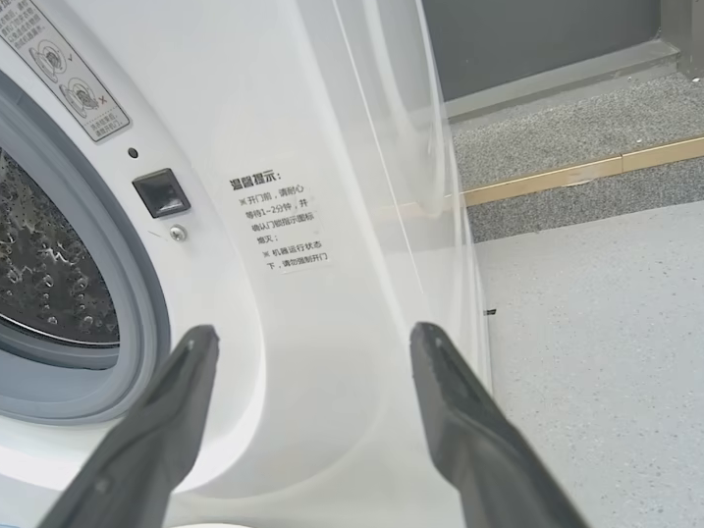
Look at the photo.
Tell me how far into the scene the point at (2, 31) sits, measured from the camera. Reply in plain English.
Maybe 21.4 cm.
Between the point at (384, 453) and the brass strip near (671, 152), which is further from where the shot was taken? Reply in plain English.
The brass strip near (671, 152), it's more distant.
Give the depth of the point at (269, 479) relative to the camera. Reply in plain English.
36.0 cm.
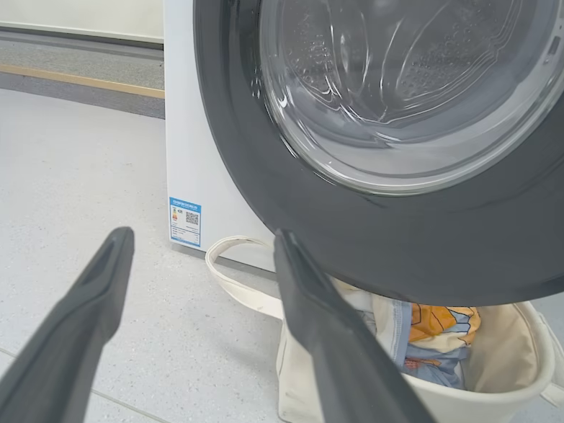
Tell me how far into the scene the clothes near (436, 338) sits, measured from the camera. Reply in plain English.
Maybe 50.2 cm.
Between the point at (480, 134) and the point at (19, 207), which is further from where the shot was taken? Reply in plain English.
The point at (19, 207), it's more distant.
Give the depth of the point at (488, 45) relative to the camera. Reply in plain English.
48.1 cm.
